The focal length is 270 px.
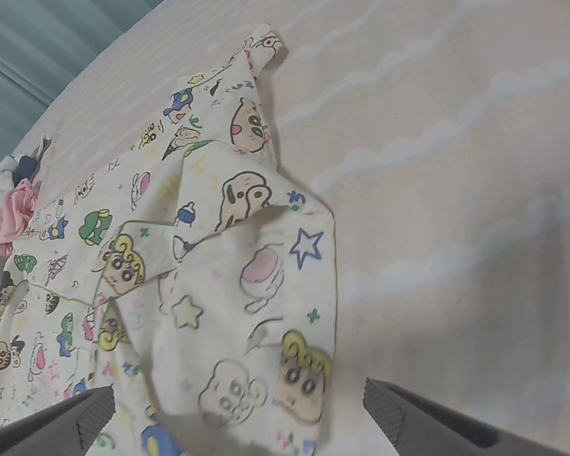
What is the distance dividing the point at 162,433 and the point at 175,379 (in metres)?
0.038

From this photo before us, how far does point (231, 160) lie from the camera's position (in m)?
0.179

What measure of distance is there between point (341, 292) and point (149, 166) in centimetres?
23.8

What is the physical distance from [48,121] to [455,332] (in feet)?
4.145

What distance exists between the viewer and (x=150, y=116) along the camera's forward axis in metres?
0.335

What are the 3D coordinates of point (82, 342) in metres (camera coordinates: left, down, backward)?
(0.195, 0.110, -0.197)

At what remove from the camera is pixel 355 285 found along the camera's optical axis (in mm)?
145

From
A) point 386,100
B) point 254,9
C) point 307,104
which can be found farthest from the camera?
point 254,9

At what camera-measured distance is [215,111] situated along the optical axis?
0.660 feet

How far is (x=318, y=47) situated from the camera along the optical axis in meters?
0.246

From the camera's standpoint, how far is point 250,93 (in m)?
0.214

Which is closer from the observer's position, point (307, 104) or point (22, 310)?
point (307, 104)

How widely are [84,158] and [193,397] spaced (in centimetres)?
45.9

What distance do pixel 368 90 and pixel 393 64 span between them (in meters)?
0.032

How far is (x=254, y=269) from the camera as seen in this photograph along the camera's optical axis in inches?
6.55

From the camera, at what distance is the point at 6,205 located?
0.382 meters

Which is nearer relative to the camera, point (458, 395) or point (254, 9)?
point (458, 395)

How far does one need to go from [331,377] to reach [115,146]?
408 millimetres

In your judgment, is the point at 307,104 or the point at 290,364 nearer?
the point at 290,364

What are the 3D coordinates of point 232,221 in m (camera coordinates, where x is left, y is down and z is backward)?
(0.033, -0.004, -0.169)

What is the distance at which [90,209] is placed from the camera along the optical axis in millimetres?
274

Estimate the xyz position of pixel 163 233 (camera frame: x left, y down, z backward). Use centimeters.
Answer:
(10.0, 0.3, -20.6)

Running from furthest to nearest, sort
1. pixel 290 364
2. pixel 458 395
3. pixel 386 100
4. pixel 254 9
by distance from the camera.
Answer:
1. pixel 254 9
2. pixel 386 100
3. pixel 290 364
4. pixel 458 395
